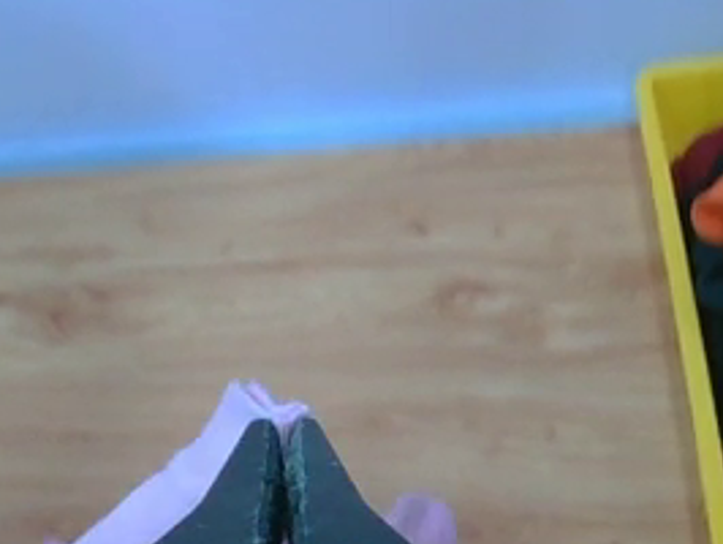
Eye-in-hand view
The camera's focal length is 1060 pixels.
The spot at 650,112 is at a depth of 28 inches.
The spot at 207,346 has a depth from the camera of 30 inches.
The straight-line distance between the spot at 88,251 and the spot at 207,346 is 6 inches.
Comparing how far the spot at 596,455 and the spot at 88,251 are from the camera, the nearer is the spot at 596,455.
The spot at 303,191 is at a depth of 33 inches.
Relative to the camera, the spot at 604,107 sits at a depth of 32 inches.
A string stretched from the spot at 596,455 to the spot at 303,191 would measure 12 inches.
The spot at 433,354 is at a depth of 28 inches.
